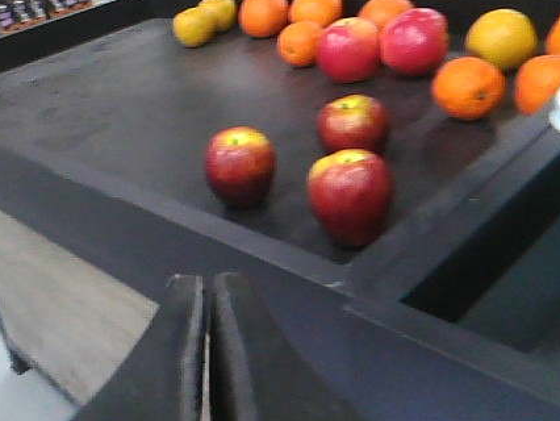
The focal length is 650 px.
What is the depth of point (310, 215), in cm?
65.5
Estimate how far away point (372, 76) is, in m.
0.977
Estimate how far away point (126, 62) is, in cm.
131.4
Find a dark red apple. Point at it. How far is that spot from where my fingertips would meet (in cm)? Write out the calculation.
Where the fingertips would meet: at (204, 323), depth ~ 12.0 cm
Dark red apple: at (354, 121), depth ~ 67.4 cm
Ahead = object depth - fingertip depth = 67.4 - 12.0 = 55.4 cm
Right of the fingertips ~ 15.6 cm
Down from the fingertips ~ -7.2 cm
Total distance = sqrt(ahead**2 + right**2 + down**2) = sqrt(55.4**2 + 15.6**2 + (-7.2)**2) = 58.0 cm
